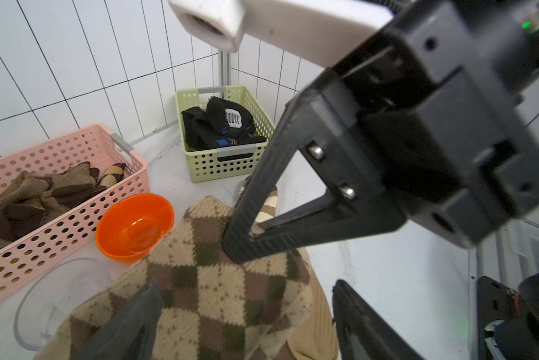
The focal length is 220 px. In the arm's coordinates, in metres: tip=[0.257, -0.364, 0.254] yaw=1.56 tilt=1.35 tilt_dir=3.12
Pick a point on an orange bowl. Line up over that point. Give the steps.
Orange bowl: pixel (137, 222)
Going straight down, the gripper lands: below the image
Error right in the image ≈ -0.162 m
Error up in the image ≈ 0.188 m
Image right, in the arm's axes = (cos(yaw), sin(yaw)) = (cos(1.56), sin(1.56)) = (0.011, 1.000)
Image up, in the arm's axes = (-sin(yaw), cos(yaw)) = (-1.000, 0.011)
Move = error right × image right + error up × image up = -0.162 × (0.011, 1.000) + 0.188 × (-1.000, 0.011) = (-0.190, -0.160) m
Target = tip + move = (0.257, -0.364) + (-0.190, -0.160) = (0.067, -0.524) m
Length of the move = √((-0.190)² + (-0.160)²) = 0.248 m
Already lined up (within 0.02 m)? 0.248 ≥ 0.02, so no
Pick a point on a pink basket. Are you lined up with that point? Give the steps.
Pink basket: pixel (14, 267)
Going straight down, the gripper lands: below the image
Error right in the image ≈ -0.293 m
Error up in the image ≈ 0.105 m
Image right, in the arm's axes = (cos(yaw), sin(yaw)) = (cos(1.56), sin(1.56)) = (0.011, 1.000)
Image up, in the arm's axes = (-sin(yaw), cos(yaw)) = (-1.000, 0.011)
Move = error right × image right + error up × image up = -0.293 × (0.011, 1.000) + 0.105 × (-1.000, 0.011) = (-0.108, -0.292) m
Target = tip + move = (0.257, -0.364) + (-0.108, -0.292) = (0.149, -0.656) m
Length of the move = √((-0.108)² + (-0.292)²) = 0.311 m
Lined up (within 0.02 m)? 0.311 ≥ 0.02, so no
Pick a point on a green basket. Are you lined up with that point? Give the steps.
Green basket: pixel (211, 165)
Going straight down, the gripper lands: below the image
Error right in the image ≈ -0.046 m
Error up in the image ≈ 0.315 m
Image right, in the arm's axes = (cos(yaw), sin(yaw)) = (cos(1.56), sin(1.56)) = (0.011, 1.000)
Image up, in the arm's axes = (-sin(yaw), cos(yaw)) = (-1.000, 0.011)
Move = error right × image right + error up × image up = -0.046 × (0.011, 1.000) + 0.315 × (-1.000, 0.011) = (-0.316, -0.043) m
Target = tip + move = (0.257, -0.364) + (-0.316, -0.043) = (-0.059, -0.407) m
Length of the move = √((-0.316)² + (-0.043)²) = 0.319 m
Lined up (within 0.02 m)? 0.319 ≥ 0.02, so no
